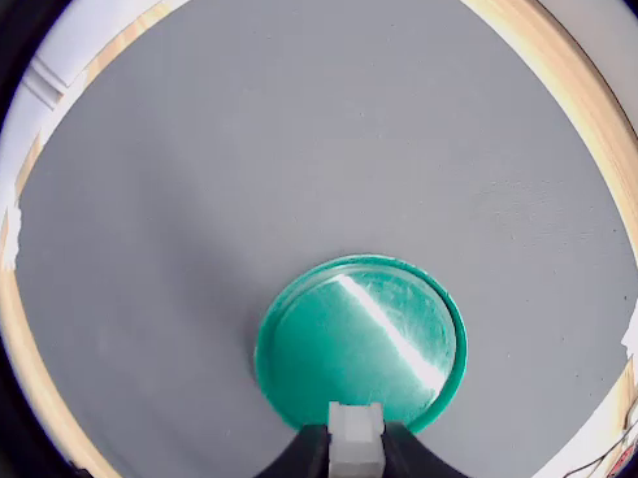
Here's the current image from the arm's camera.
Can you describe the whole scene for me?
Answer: A round green object that looks like a shallow lid or dish lies on a flat grey surface, with a bright streak of light reflected across it. The surface has pale wood-coloured edges with some white patches. Dark gripper parts with a light grey block between them show at the bottom of the view.
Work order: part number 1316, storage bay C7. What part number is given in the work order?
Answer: The part number is 1316.
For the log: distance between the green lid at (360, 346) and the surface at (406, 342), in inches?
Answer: 0.7 inches.
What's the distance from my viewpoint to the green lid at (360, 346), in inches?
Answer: 5.6 inches.
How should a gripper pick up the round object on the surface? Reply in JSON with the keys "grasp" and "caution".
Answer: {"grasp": "close the fingers gently on the raised rim", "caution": "the surface looks shiny and may be slippery, so avoid squeezing too hard"}
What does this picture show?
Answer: It shows a close view from a gripper camera of a round green object on a grey surface with wooden edges.
